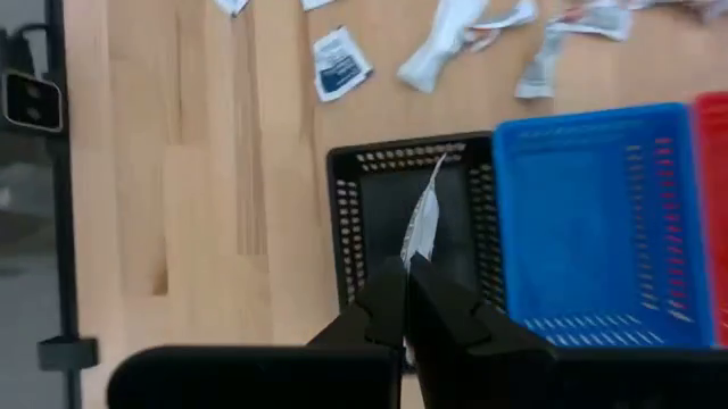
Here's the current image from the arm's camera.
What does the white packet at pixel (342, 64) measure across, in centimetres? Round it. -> 4 centimetres
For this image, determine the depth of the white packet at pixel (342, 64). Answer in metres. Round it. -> 0.30 metres
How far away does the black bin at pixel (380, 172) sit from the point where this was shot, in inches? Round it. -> 11 inches
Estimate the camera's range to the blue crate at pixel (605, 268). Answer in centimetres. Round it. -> 27 centimetres
